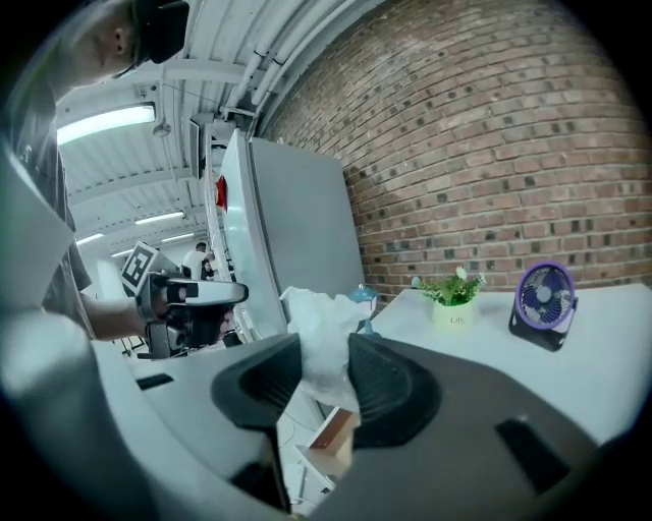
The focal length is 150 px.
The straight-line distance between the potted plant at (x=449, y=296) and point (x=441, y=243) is 28.9 centimeters.
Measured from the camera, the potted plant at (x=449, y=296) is 37.2 centimeters away.
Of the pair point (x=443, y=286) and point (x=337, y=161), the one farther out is point (x=337, y=161).
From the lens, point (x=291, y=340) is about 9.9 centimeters away.
